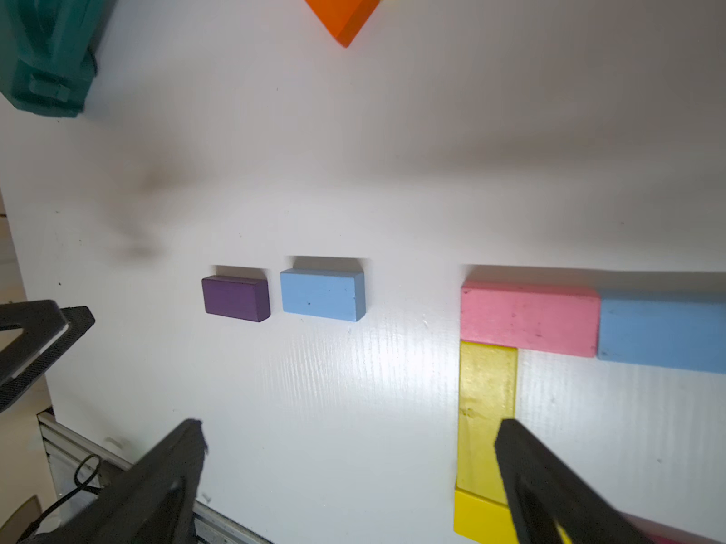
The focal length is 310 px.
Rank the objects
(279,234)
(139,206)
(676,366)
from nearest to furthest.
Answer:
1. (676,366)
2. (279,234)
3. (139,206)

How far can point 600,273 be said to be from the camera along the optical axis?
0.513 feet

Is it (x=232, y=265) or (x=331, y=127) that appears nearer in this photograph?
(x=331, y=127)

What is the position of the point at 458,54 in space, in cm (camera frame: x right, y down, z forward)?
(4.9, -10.7, 16.3)

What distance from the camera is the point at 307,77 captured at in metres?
0.195

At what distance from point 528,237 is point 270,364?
0.671 ft

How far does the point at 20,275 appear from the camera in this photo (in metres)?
0.460

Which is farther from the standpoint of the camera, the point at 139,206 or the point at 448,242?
the point at 139,206

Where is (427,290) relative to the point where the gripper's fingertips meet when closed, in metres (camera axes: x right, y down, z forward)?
(0.044, -0.040, 0.095)

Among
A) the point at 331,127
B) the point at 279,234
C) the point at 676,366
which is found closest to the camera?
the point at 676,366

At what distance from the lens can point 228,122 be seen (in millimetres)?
225

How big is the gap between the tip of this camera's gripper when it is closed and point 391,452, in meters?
0.144

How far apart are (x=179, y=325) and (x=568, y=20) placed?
345 millimetres

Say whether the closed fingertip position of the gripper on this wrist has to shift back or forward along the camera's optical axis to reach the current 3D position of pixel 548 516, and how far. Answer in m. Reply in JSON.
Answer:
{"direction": "back", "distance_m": 0.018}

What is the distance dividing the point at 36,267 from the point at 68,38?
306mm

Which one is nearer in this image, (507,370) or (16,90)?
(507,370)

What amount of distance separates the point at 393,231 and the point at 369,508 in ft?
0.653

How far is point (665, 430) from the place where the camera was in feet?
0.521

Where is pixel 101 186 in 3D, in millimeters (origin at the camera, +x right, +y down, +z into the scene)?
(-275, -84, 301)

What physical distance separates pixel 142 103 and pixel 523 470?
13.77 inches

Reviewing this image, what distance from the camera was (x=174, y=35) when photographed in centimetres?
23.1

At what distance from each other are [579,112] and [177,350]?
1.157 feet

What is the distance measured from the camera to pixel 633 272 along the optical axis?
152 mm

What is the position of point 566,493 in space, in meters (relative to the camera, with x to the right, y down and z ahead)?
(0.044, 0.045, 0.070)

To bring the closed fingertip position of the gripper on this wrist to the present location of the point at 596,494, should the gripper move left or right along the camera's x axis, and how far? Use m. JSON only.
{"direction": "right", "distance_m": 0.056}

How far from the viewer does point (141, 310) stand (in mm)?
308

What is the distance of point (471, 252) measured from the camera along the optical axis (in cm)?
17.7
